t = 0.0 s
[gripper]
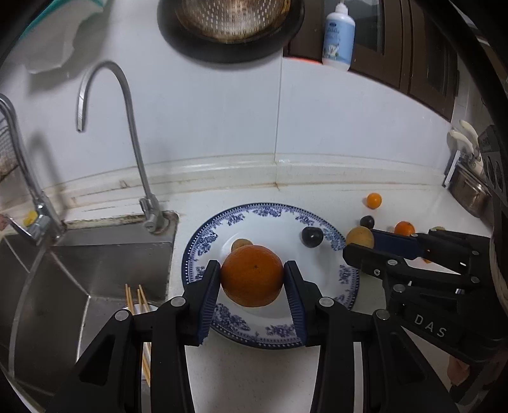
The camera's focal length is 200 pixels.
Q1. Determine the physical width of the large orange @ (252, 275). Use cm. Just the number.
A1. 3.7

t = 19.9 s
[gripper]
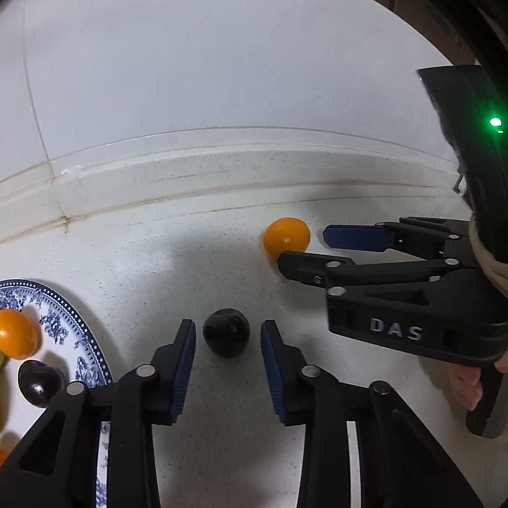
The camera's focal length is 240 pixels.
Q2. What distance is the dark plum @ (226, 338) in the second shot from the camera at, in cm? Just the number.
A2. 11.6

